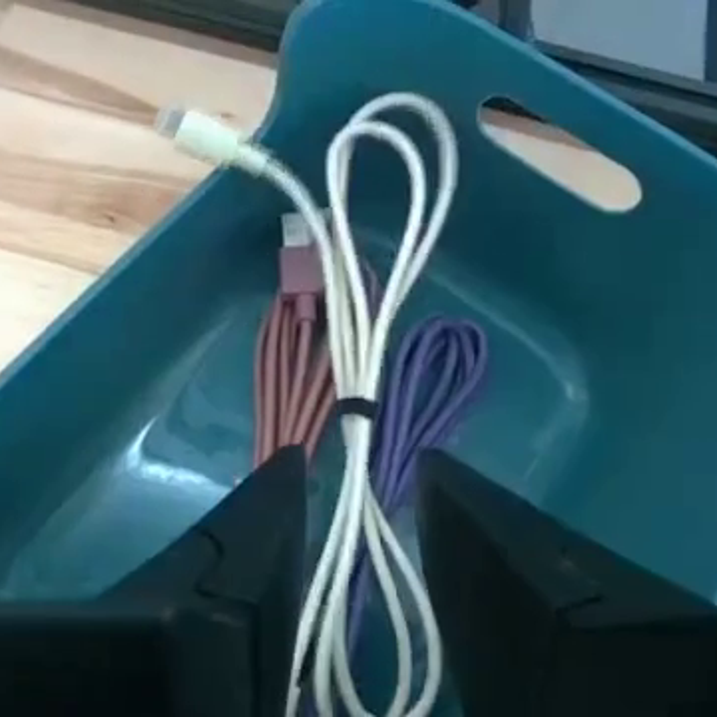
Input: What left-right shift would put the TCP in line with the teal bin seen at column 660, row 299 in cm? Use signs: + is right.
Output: +8.1
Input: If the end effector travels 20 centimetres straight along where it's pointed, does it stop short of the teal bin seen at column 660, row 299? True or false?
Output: False.
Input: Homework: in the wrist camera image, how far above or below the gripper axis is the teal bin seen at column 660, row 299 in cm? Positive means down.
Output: -1.3
